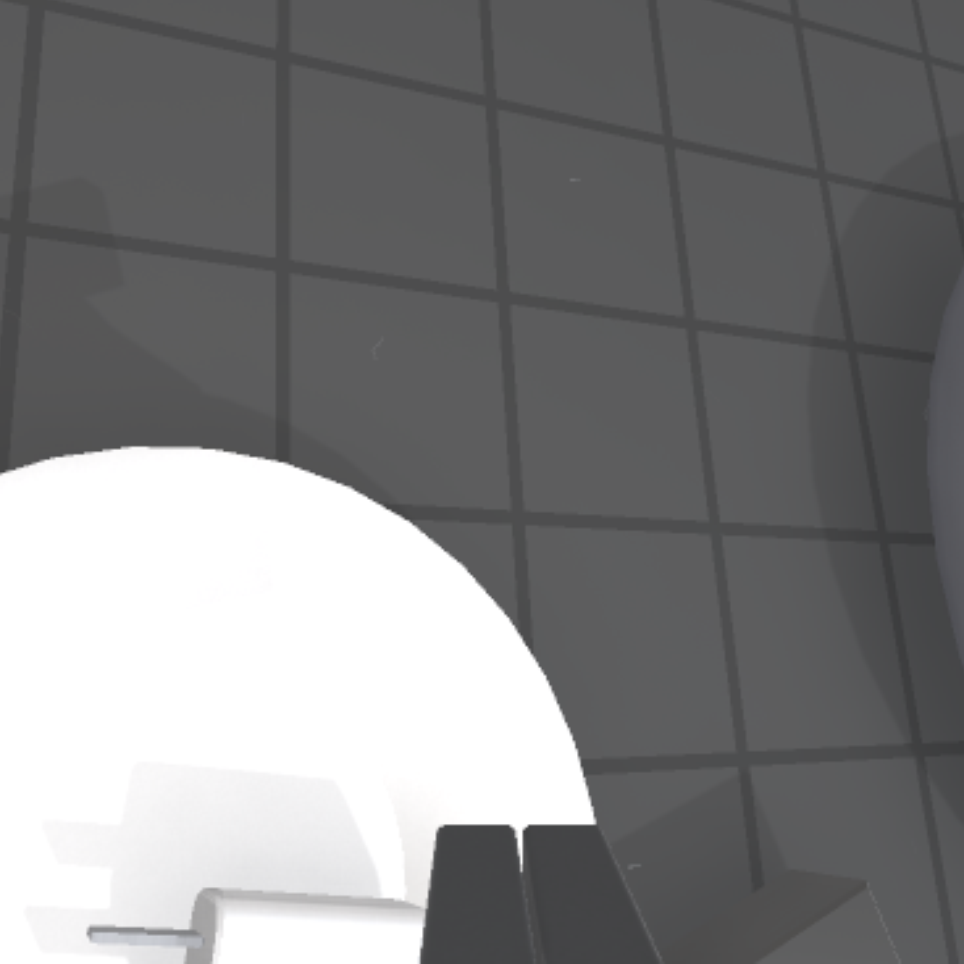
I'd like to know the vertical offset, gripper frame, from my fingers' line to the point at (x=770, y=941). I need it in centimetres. 4.7 centimeters down
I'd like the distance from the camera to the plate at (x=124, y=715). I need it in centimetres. 16.8 centimeters
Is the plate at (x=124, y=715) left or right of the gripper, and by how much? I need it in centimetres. 6.2 centimeters to the left
